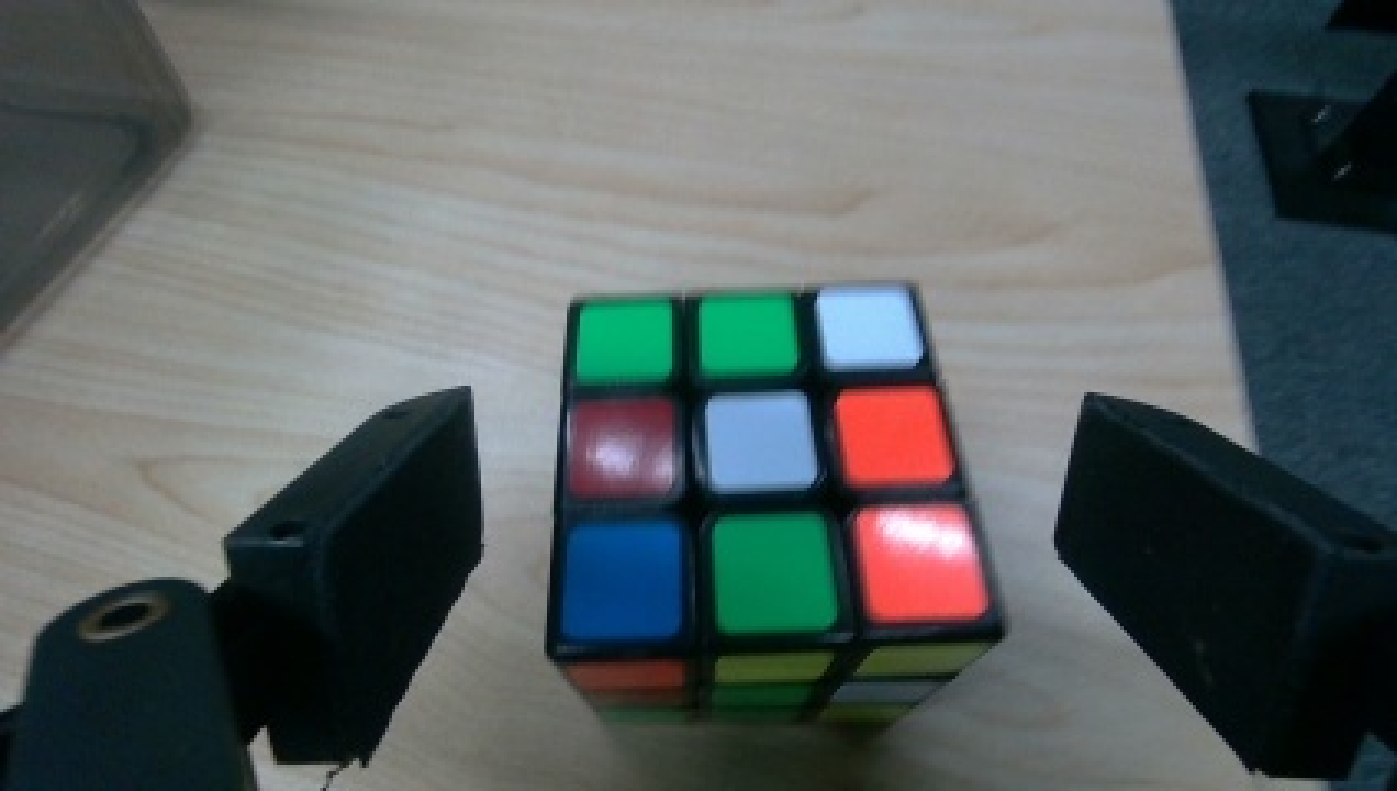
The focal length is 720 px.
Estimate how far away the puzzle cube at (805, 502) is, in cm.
9.4
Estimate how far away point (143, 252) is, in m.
0.201
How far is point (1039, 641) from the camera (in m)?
0.139
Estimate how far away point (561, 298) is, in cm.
18.8
